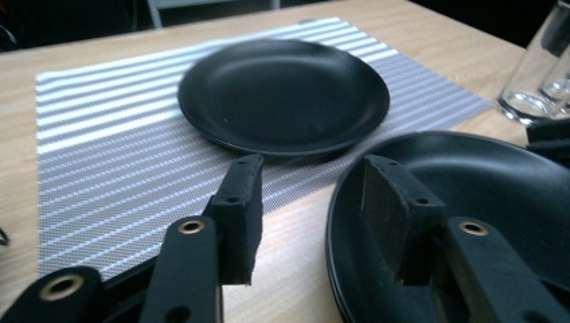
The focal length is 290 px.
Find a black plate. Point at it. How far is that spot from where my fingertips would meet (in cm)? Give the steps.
Where the fingertips would meet: at (312, 179), depth ≈ 11.2 cm
Black plate: at (281, 97), depth ≈ 31.3 cm
Ahead = object depth - fingertip depth = 31.3 - 11.2 = 20.1 cm
Right of the fingertips ≈ -1.4 cm
Down from the fingertips ≈ -7.6 cm
Straight-line distance = √(ahead² + right² + down²) = √(20.1² + (-1.4)² + (-7.6)²) = 21.5 cm
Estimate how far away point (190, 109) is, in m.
0.269
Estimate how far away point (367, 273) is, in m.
0.172
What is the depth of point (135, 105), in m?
0.309
